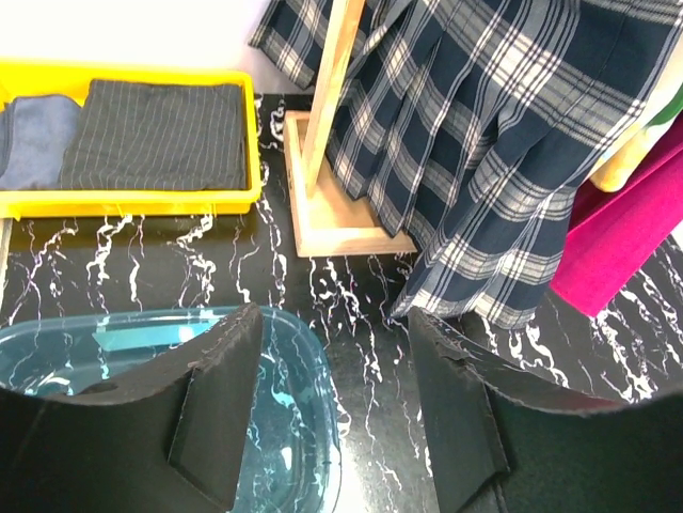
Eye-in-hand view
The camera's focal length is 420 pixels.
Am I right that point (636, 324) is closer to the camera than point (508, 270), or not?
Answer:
No.
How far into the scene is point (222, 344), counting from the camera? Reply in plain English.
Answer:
Estimated at 10.1 cm.
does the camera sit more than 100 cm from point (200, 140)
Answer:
No.
